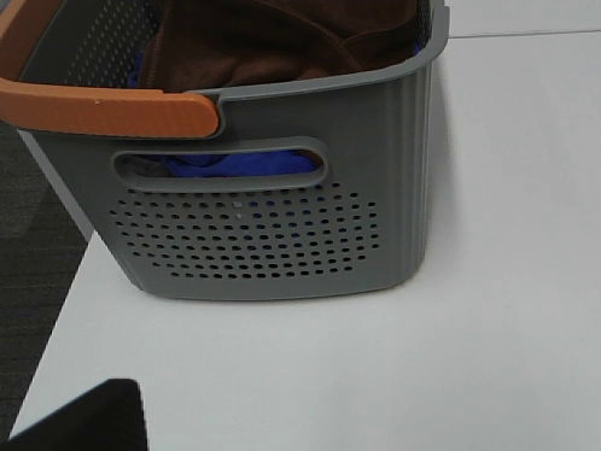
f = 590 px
Ignoring sideways offset, the maroon towel located at (279, 41) is ahead of the fingertips along the tool axis by 39.1 centimetres.
From the hand camera's perspective, the maroon towel located at (279, 41) is offset from the gripper centerline by 6.9 centimetres up.
Along the gripper's pointing direction, the grey basket located at (260, 235) lies ahead of the fingertips by 26.3 centimetres.
